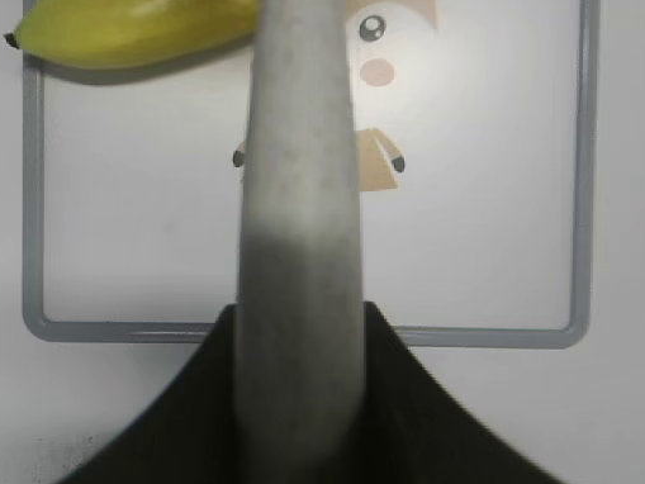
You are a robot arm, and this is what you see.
<question>Camera-to-spot at (x=28, y=298) range in inches?</question>
<answer>Approximately 9.5 inches.</answer>
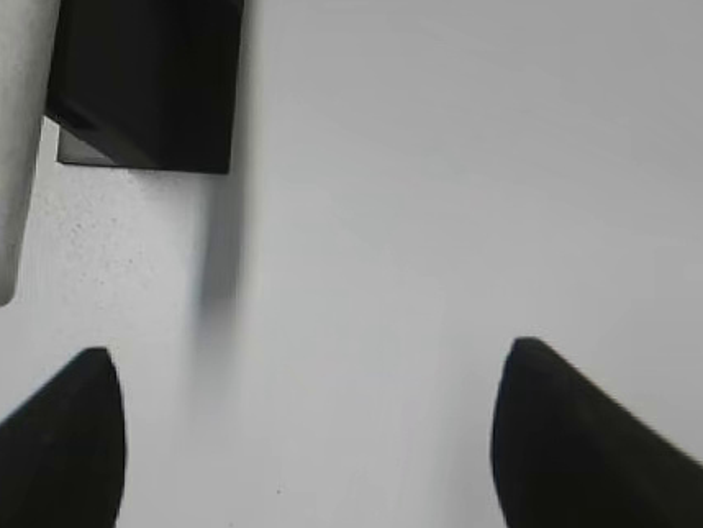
<question>Camera-to-spot at (x=220, y=510) range in inches?</question>
<answer>Approximately 13.8 inches.</answer>
